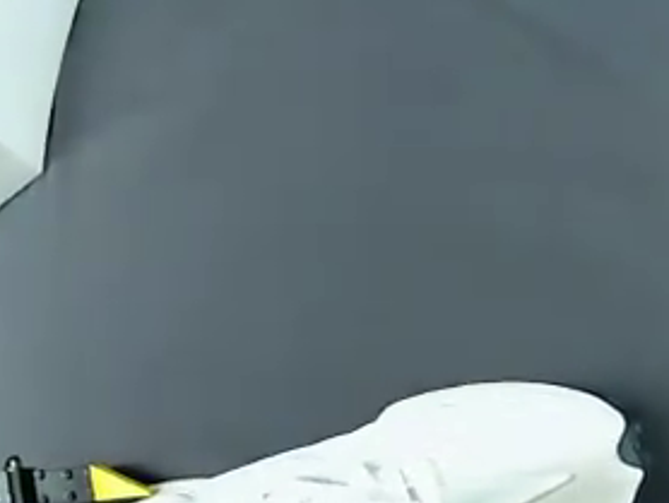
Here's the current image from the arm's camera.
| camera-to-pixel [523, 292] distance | 24.5 cm. |
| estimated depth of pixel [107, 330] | 32.5 cm. |
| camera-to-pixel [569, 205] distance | 25.2 cm. |
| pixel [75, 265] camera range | 35.4 cm. |
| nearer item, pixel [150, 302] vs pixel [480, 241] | Pixel [480, 241]. |
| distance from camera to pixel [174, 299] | 31.1 cm. |
